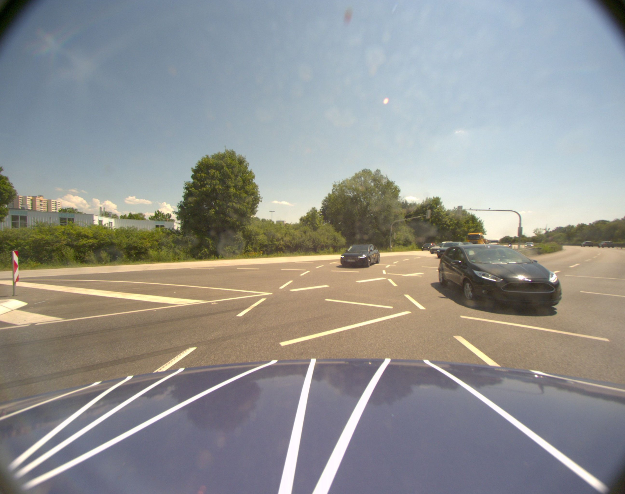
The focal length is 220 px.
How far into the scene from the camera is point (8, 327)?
4788mm

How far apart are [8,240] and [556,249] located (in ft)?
214

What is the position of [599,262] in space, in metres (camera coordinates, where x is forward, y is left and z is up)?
(15.80, -20.54, -0.95)

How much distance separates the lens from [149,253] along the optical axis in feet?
70.1

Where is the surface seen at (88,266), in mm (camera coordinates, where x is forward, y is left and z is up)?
(17729, 18204, -1351)

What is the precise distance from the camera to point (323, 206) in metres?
59.0

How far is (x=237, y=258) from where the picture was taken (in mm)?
23961

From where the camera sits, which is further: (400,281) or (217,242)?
(217,242)

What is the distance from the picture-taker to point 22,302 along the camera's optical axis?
6763mm

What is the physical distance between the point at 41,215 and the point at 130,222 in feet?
46.8

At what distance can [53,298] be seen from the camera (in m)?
7.29

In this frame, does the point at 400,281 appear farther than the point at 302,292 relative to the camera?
Yes

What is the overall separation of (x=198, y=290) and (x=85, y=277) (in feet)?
25.5

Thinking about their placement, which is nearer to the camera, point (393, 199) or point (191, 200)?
point (191, 200)

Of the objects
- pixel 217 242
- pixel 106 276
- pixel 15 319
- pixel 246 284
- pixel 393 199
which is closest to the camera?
pixel 15 319

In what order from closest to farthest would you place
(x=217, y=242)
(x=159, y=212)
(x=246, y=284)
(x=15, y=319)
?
1. (x=15, y=319)
2. (x=246, y=284)
3. (x=217, y=242)
4. (x=159, y=212)

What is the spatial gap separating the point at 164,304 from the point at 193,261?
16969mm

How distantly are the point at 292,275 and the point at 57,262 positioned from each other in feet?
73.1

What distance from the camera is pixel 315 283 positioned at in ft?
30.2

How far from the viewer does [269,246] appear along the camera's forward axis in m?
28.4

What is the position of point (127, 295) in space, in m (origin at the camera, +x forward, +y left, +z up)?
(7.53, 6.41, -1.58)

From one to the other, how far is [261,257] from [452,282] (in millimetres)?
21074

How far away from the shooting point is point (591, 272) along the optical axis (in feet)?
36.6
